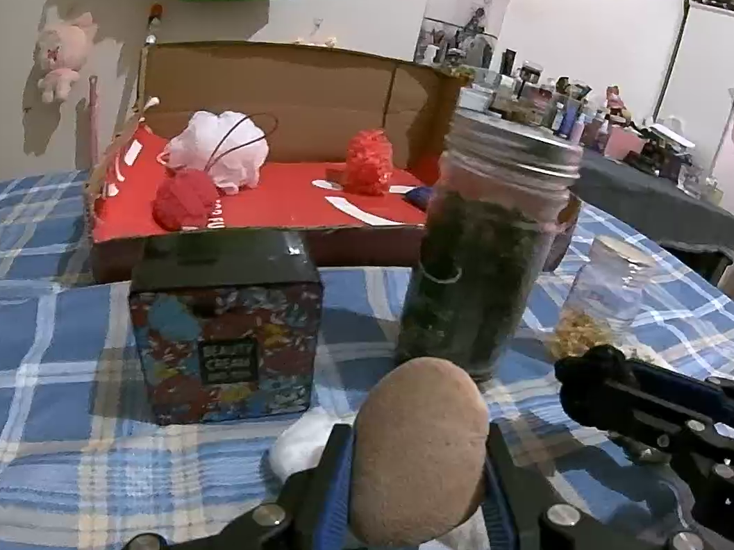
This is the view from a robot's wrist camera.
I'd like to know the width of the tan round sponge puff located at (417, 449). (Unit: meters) Approximately 0.034 meters.
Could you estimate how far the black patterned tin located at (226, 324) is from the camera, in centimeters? I'd estimate 13.6 centimeters.
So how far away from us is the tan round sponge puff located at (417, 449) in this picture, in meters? It's about 0.102 meters away.
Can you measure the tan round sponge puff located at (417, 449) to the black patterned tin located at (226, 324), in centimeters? Estimated: 7.9 centimeters.
